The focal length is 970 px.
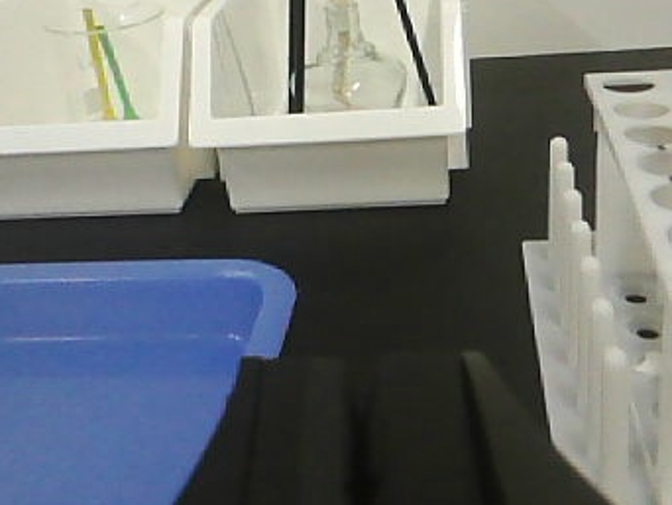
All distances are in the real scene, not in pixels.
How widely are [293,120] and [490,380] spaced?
0.42 m

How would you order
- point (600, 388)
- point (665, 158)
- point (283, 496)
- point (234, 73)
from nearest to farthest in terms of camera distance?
point (283, 496)
point (600, 388)
point (665, 158)
point (234, 73)

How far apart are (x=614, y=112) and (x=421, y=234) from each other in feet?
0.49

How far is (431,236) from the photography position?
52.2 centimetres

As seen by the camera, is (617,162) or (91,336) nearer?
(617,162)

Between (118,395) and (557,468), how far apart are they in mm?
359

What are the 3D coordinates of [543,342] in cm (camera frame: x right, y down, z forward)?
(9.0, 3.9, 41.9)

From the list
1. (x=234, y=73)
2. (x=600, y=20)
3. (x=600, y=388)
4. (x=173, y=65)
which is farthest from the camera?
(x=600, y=20)

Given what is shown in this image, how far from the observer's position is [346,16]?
1.955 ft

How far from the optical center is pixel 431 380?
0.347 feet

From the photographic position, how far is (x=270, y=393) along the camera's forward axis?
0.10 m

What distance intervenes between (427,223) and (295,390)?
0.44 meters

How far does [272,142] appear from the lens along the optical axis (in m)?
0.52

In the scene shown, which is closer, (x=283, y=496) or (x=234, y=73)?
(x=283, y=496)

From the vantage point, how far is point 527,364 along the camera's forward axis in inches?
16.35

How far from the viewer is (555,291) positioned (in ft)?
1.48

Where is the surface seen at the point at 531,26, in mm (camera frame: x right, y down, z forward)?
(159, -183, 767)

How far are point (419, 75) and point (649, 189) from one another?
304 millimetres

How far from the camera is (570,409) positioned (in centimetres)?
37.8

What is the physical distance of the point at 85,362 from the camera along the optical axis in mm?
449

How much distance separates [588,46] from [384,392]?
2.357ft

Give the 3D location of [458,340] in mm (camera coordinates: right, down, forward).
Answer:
(55, 40, 436)

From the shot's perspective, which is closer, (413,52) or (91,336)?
(91,336)
